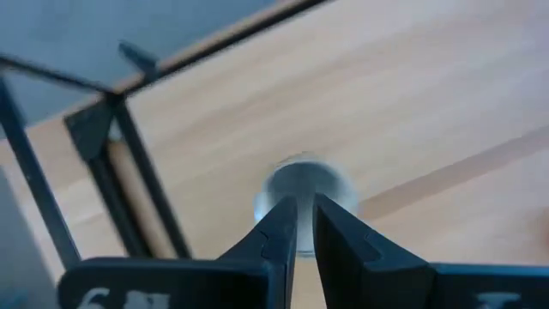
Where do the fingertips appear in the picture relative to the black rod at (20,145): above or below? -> Below.
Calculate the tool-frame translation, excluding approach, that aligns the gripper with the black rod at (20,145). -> Left 339 mm, down 50 mm.
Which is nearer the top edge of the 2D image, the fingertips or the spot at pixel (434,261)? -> The fingertips.
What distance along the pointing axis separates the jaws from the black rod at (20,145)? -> 237 mm.
